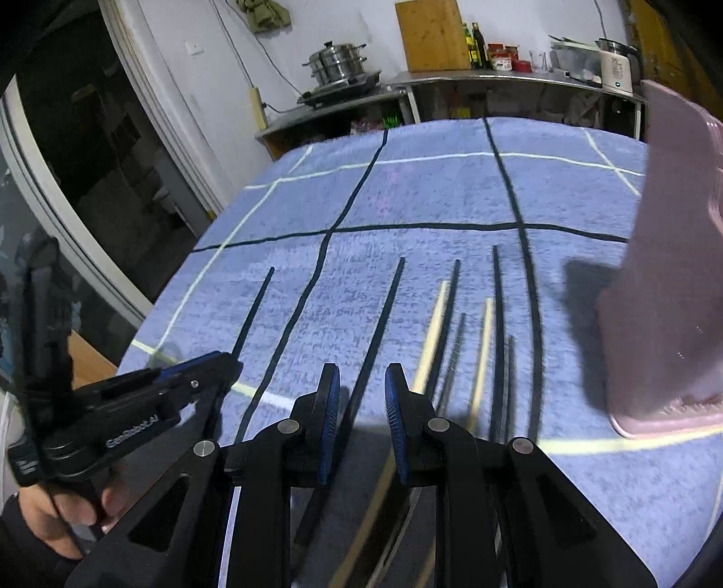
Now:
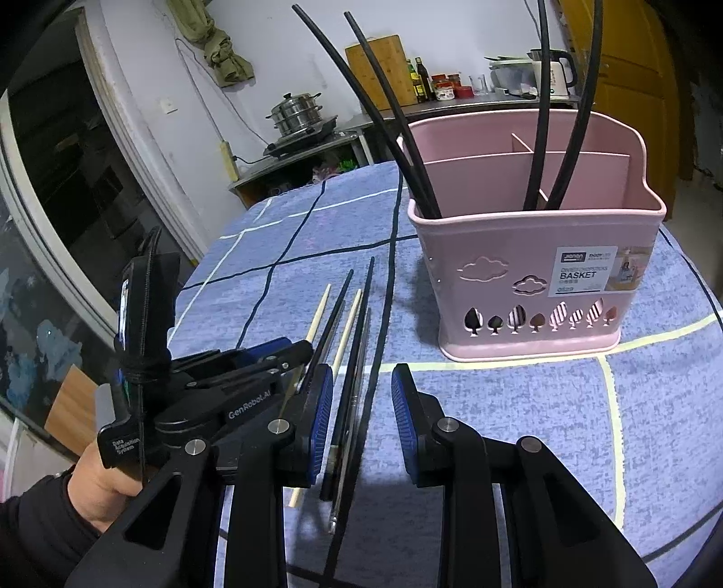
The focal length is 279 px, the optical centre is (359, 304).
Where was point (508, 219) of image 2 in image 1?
out of view
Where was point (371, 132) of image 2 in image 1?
[418, 92]
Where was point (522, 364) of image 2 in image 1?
[678, 442]
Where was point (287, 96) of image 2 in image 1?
[328, 44]
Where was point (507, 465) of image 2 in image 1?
on the gripper
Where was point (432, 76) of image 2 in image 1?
[488, 44]
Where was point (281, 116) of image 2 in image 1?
[320, 63]
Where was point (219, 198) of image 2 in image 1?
[245, 146]
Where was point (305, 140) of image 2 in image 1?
[345, 91]
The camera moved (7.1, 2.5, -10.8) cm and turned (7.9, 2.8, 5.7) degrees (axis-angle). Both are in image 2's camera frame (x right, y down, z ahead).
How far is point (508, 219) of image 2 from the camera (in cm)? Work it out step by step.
Match in image 1: out of view, so can't triangulate
Depth by eye ≈ 10.2 cm
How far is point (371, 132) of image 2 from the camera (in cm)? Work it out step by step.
Match in image 1: (418, 92)
Lens distortion: too large to triangulate
Depth by eye ≈ 117.4 cm
